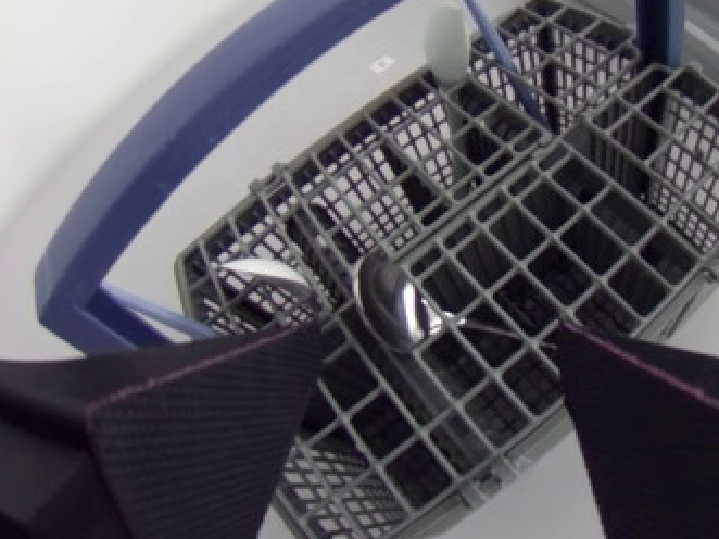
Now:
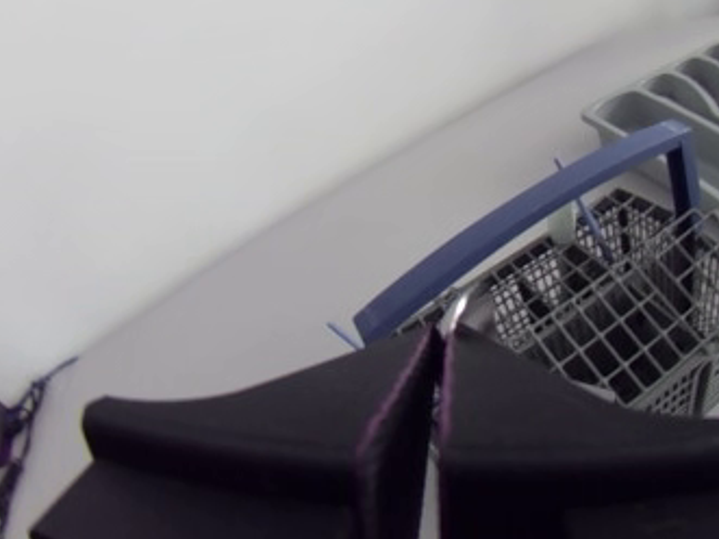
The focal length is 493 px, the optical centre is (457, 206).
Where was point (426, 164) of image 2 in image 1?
out of view
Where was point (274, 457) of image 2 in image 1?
on the gripper
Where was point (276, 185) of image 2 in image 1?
[122, 52]
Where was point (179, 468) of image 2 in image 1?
on the gripper
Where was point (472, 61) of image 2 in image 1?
out of view
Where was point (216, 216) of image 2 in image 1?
[58, 102]
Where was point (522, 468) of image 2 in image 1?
on the gripper
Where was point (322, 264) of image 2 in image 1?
hidden
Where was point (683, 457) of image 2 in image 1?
on the gripper
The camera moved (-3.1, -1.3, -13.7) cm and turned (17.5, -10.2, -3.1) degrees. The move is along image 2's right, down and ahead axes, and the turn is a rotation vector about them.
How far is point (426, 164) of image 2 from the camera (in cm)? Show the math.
Match in image 1: out of view, so can't triangulate
Depth by eye: about 71.8 cm
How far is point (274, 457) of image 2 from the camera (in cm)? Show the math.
Match in image 1: it moves with the camera, so can't triangulate
Depth by eye: about 3.8 cm
